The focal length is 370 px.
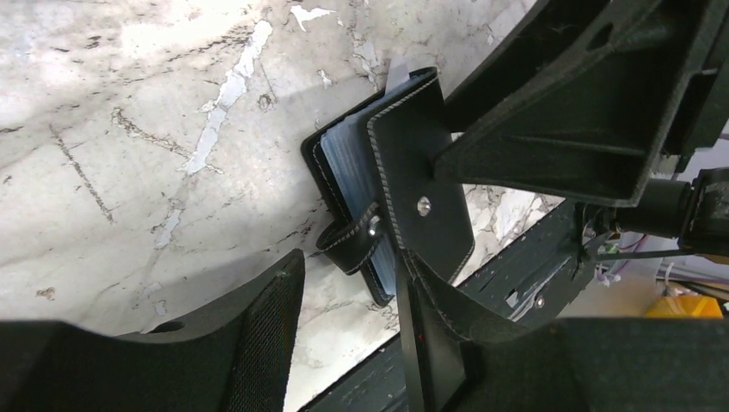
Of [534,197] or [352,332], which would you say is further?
[534,197]

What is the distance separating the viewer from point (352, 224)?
15.8cm

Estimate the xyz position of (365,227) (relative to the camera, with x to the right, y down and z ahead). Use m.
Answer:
(-0.001, 0.007, 0.153)

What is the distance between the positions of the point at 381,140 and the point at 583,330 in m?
0.128

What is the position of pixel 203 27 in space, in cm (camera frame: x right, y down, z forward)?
(-5.6, -6.2, 12.5)

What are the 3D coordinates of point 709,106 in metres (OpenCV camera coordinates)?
(0.117, -0.036, 0.126)

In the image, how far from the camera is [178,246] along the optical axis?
13.4 centimetres

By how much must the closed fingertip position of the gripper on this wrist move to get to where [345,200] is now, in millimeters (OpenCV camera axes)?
(-3, -23, 15)

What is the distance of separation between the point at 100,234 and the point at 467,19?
20.6cm

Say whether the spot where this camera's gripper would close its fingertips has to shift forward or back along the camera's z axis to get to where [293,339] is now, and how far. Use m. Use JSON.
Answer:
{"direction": "back", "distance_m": 0.026}

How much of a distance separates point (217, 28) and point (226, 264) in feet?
0.285

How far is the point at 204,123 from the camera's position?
0.131 m

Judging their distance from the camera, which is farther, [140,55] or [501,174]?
[501,174]

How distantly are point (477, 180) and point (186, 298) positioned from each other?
12.9 centimetres

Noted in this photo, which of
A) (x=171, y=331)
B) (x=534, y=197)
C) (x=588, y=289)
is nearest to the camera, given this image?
(x=171, y=331)

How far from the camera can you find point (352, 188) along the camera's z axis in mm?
165

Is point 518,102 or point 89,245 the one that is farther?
point 518,102

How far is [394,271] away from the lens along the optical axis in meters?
0.188

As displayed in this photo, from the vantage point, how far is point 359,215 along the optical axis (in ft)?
0.551

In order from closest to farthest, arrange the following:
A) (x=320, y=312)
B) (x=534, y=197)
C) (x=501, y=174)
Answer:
(x=501, y=174) < (x=320, y=312) < (x=534, y=197)

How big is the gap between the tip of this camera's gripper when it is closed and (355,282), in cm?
4.9

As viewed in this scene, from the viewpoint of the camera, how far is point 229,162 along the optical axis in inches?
5.51

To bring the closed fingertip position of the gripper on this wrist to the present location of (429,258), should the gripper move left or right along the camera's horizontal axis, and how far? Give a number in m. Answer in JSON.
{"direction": "right", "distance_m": 0.038}

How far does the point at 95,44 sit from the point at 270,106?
0.057m

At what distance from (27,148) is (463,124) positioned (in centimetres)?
18.0

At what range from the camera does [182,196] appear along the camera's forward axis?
0.131 m

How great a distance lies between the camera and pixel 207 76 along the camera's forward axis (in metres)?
0.129
